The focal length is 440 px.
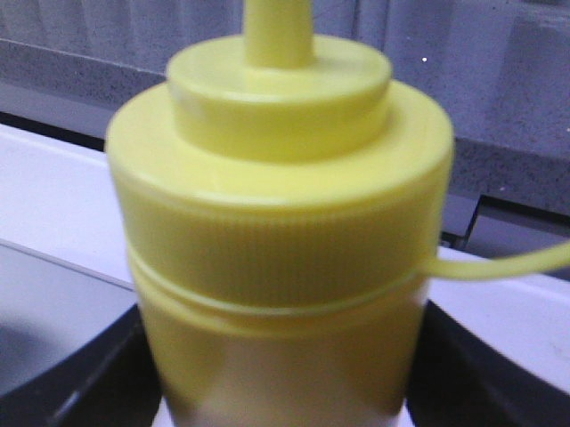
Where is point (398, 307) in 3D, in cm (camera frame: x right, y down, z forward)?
(2.1, 1.9, 7.9)

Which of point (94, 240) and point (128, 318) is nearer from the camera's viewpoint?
point (128, 318)

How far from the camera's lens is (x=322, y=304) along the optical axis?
67 mm

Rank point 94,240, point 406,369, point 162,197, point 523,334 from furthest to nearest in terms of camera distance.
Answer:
point 94,240 → point 523,334 → point 406,369 → point 162,197

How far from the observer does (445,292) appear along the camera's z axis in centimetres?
30.6

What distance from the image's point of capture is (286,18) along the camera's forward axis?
69 millimetres

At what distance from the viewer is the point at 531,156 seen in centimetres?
28.0

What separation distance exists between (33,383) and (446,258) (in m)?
0.309

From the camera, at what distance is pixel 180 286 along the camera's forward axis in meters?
0.069

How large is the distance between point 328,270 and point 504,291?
29.1 cm

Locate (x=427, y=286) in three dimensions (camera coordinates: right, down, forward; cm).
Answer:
(3.1, 1.8, 9.4)

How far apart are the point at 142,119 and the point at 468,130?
27.0cm

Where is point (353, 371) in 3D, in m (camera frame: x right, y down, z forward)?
(0.013, 0.030, 0.079)

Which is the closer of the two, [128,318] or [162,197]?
[162,197]

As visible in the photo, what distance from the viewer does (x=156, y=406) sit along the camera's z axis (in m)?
0.108

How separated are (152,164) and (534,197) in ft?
0.958

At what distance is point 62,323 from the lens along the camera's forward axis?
221mm

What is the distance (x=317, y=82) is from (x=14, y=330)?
0.217 meters

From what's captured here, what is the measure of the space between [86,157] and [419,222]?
41.6 cm

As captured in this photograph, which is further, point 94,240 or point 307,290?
point 94,240

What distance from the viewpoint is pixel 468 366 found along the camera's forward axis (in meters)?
0.081

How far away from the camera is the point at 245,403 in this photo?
0.255ft

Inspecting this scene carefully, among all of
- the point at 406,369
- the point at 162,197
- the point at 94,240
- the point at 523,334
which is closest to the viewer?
the point at 162,197
